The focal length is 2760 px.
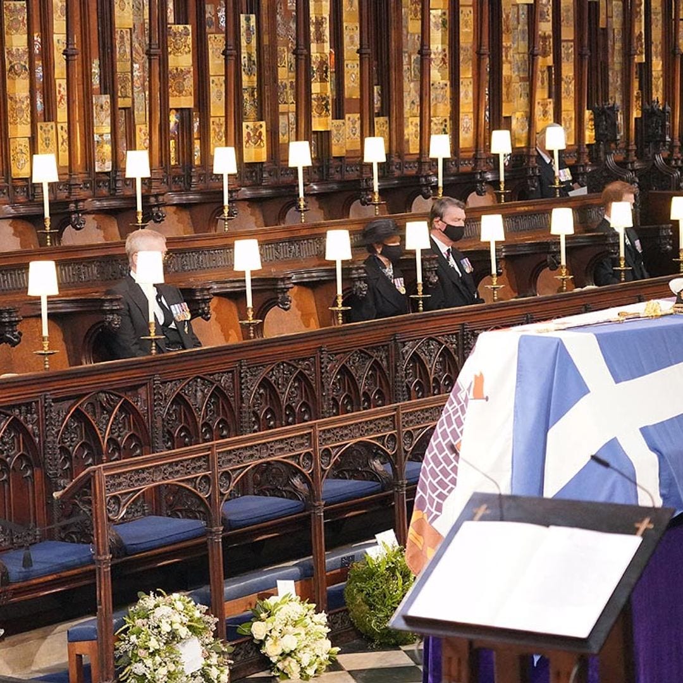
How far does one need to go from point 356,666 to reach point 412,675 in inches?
12.5

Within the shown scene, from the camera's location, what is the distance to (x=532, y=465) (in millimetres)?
6006

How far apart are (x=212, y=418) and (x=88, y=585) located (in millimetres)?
1381

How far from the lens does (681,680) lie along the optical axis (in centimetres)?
631

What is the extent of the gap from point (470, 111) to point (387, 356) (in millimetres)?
10423

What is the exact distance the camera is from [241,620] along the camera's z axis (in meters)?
10.0

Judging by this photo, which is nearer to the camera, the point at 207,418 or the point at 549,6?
the point at 207,418

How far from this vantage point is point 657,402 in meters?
6.20

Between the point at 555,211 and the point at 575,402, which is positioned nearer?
the point at 575,402

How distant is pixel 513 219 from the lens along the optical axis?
20457 mm

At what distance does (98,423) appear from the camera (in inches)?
437

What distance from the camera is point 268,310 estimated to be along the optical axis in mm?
16342

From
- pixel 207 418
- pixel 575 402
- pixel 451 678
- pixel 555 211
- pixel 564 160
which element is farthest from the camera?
pixel 564 160

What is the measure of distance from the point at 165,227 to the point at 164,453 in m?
10.4

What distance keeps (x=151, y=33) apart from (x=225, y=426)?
7.40m

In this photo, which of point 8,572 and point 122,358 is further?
point 122,358

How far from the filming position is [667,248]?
2075cm

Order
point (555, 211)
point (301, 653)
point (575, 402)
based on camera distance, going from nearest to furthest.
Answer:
point (575, 402) < point (301, 653) < point (555, 211)

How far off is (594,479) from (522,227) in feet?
48.5

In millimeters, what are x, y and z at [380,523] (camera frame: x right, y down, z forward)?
(183, 857, 12986)

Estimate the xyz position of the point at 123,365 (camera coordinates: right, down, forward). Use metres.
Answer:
(-0.89, 0.10, 11.20)

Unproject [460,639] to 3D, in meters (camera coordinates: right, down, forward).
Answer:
(0.20, 0.50, 4.64)

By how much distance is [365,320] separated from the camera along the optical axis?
15.7 m
